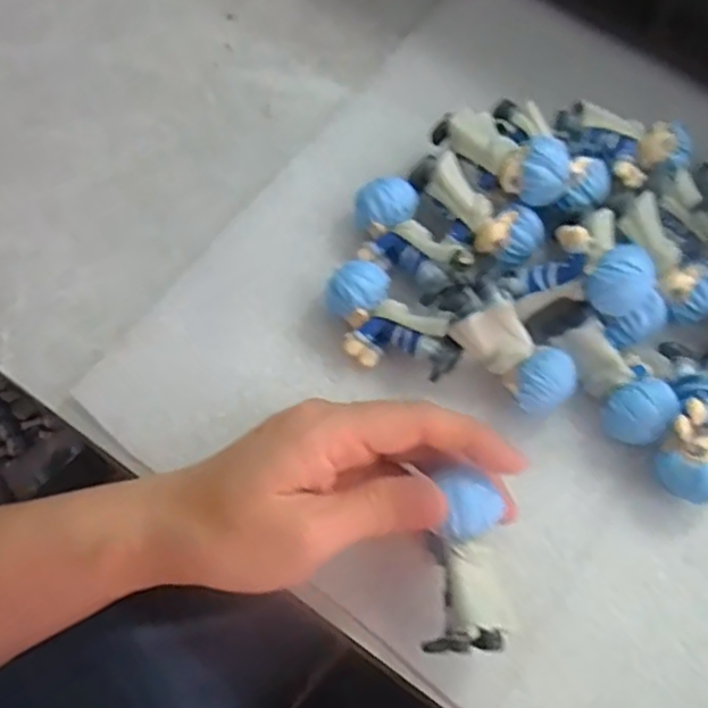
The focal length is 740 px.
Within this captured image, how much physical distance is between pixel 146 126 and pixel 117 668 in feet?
1.034

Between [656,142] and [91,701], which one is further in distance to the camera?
[91,701]

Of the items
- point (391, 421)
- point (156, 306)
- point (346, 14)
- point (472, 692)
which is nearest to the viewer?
point (391, 421)

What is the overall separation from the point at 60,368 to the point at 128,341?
3.2 cm

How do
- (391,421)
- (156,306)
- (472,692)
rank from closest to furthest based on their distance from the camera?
(391,421)
(472,692)
(156,306)

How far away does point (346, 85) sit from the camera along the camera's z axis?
378mm

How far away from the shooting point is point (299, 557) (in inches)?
9.56

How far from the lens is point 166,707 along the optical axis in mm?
437

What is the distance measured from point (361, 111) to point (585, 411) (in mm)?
179

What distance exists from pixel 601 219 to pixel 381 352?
109 mm

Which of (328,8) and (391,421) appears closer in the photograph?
(391,421)

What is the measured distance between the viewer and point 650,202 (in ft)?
1.066

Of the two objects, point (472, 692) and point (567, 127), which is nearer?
point (472, 692)

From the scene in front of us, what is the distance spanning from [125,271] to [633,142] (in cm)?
23.7

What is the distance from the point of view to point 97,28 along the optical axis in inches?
15.14

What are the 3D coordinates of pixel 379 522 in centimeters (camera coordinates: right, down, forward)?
(0.8, 5.7, 25.2)

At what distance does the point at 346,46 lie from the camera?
388 mm

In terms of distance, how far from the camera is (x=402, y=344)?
1.009 feet

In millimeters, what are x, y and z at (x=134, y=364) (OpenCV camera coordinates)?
(-92, 4, 309)

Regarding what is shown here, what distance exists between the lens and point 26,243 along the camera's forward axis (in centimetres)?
33.9

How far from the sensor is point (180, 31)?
1.262 feet

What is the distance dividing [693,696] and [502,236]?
0.636ft

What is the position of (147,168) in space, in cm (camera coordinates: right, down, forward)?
(-9.9, -8.9, 35.3)
